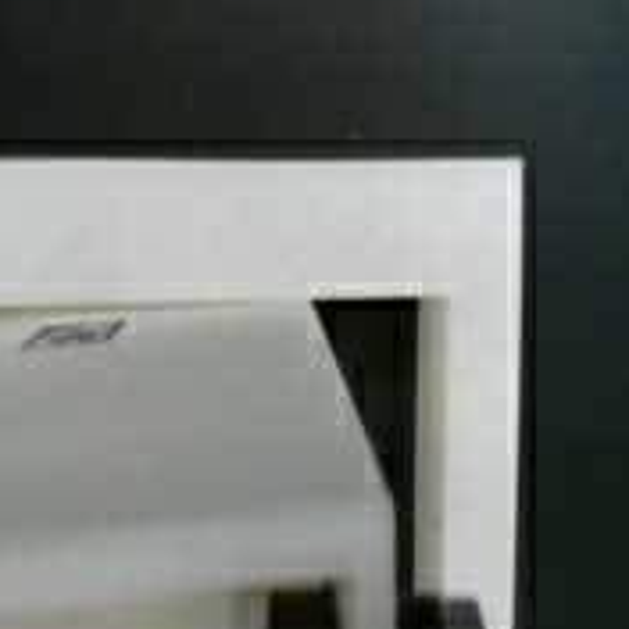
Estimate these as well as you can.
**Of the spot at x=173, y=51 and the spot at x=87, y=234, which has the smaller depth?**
The spot at x=87, y=234

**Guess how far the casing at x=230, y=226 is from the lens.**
143 millimeters

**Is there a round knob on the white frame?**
No, none is visible.

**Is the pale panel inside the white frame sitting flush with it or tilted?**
Tilted

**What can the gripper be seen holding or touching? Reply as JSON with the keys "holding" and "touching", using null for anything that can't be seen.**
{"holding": null, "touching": null}

